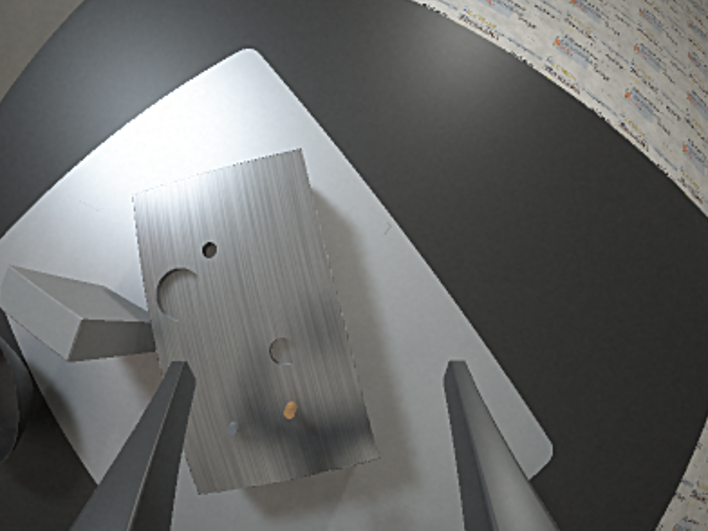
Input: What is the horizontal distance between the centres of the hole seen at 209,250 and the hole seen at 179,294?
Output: Approx. 2.8 cm.
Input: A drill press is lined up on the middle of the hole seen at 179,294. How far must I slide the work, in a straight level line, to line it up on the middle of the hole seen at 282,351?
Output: Approx. 6.2 cm.
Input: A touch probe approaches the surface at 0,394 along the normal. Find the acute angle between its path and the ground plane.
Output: Approx. 90°.
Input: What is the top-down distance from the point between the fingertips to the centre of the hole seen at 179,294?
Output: Approx. 7.9 cm.
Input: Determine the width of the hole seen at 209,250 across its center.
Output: Approx. 0.8 cm.
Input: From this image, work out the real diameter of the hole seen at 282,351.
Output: Approx. 1.4 cm.
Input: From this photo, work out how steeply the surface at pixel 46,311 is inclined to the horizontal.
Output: Approx. 0°.
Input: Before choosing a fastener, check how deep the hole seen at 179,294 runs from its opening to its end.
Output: Approx. 0.6 cm.
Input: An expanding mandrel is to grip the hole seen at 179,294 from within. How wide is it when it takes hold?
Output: Approx. 2.7 cm.
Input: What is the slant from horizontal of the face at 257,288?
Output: Approx. 0°.
